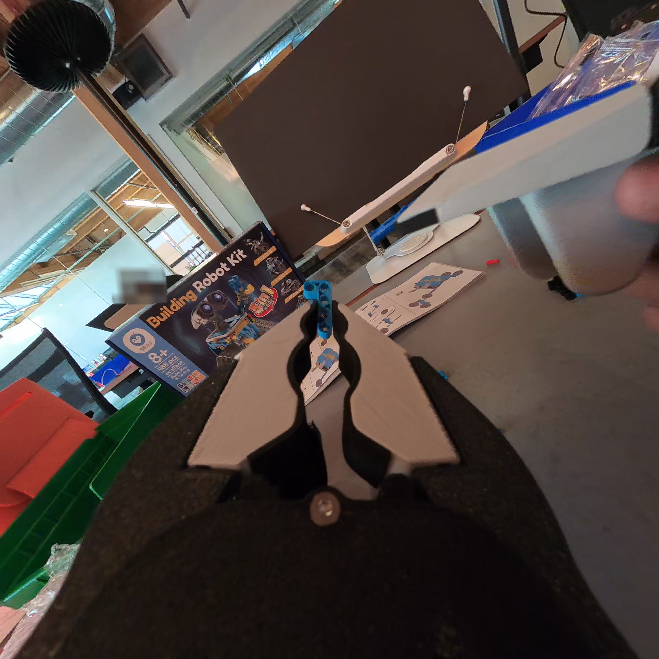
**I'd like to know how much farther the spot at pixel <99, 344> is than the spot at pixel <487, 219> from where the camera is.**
3.509 m

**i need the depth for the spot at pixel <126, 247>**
3.774 m

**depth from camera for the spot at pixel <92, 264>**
3.846 m

